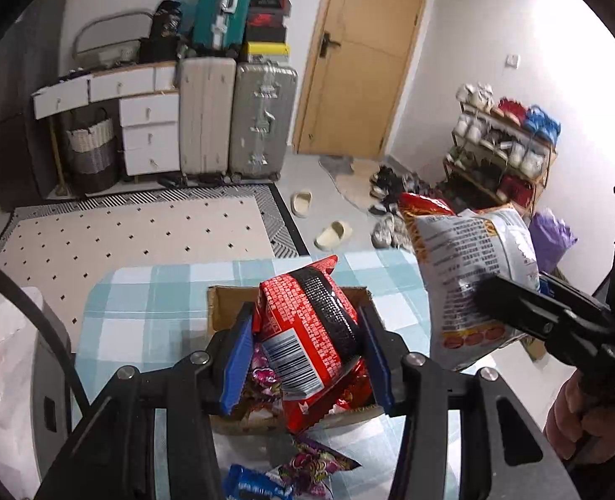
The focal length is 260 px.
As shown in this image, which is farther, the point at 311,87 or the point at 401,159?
the point at 401,159

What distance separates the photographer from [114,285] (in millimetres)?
356

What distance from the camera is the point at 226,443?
23.6 cm

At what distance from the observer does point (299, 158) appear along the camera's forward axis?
2060mm

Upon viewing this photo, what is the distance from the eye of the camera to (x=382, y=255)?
521 mm

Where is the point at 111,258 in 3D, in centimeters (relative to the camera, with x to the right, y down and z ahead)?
(-86.7, 4.5, 90.0)

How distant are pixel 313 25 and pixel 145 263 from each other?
1895mm

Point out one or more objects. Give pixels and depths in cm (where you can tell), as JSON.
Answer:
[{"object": "wooden door", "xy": [366, 64], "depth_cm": 168.2}, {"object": "open cardboard box", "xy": [227, 305], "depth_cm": 29.6}, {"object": "checked tablecloth", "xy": [148, 298], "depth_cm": 36.0}, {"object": "shoe rack", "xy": [504, 156], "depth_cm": 102.2}, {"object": "patterned rug", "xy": [140, 235], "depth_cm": 104.4}, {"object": "blue cookie packet", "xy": [257, 489]}]

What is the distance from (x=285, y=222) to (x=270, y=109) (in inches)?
26.02

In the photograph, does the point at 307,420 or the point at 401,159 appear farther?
the point at 401,159

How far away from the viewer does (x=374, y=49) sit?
5.222 ft

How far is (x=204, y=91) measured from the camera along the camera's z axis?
111.5cm

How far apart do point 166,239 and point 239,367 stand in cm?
117.8

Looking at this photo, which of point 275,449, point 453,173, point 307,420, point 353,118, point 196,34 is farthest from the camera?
point 353,118

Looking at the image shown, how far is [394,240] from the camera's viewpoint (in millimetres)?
1360

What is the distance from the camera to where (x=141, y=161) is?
122.7 centimetres

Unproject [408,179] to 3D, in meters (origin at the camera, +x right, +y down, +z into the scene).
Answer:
(0.788, -0.544, 1.852)

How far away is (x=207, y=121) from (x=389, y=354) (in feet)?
4.927
